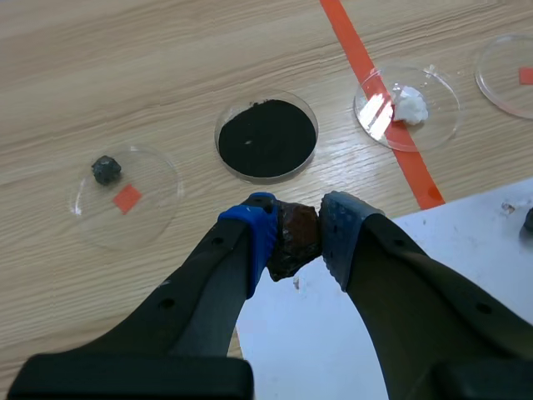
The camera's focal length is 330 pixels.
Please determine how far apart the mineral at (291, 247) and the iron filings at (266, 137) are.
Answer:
16.6 centimeters
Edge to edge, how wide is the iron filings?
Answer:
8.3 centimeters
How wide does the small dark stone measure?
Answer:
2.2 centimeters
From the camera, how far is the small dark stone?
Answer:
26.8 centimeters
